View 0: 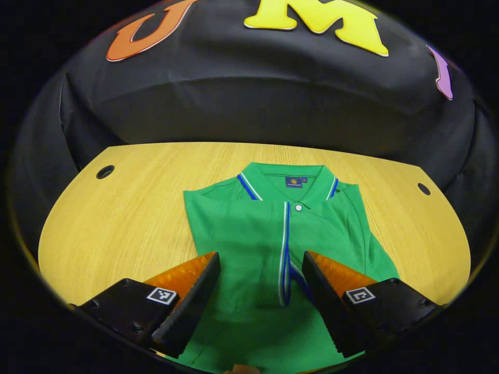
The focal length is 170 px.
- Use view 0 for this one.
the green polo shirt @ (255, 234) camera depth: 195 mm
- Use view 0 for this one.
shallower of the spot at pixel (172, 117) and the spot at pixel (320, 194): the spot at pixel (320, 194)
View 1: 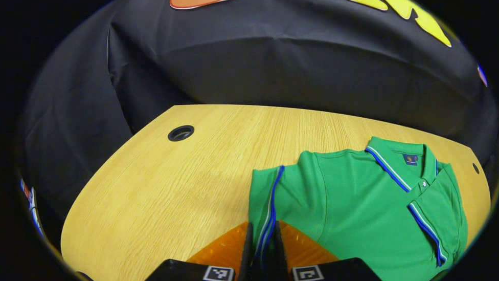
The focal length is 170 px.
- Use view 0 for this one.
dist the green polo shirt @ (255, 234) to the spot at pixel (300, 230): 58 mm
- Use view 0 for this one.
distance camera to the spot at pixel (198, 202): 237 mm
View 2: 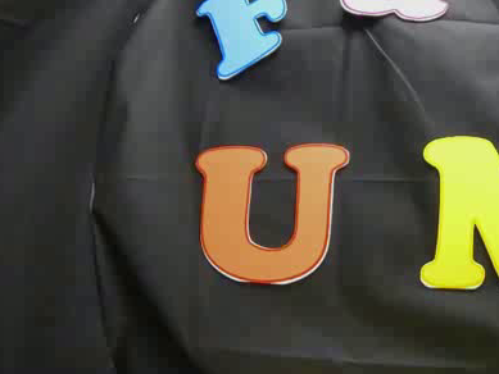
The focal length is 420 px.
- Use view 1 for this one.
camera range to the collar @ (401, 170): 154 mm
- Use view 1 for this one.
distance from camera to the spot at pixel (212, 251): 81 mm
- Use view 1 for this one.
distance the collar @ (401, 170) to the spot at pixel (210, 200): 260 mm
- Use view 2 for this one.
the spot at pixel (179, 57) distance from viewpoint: 921 mm
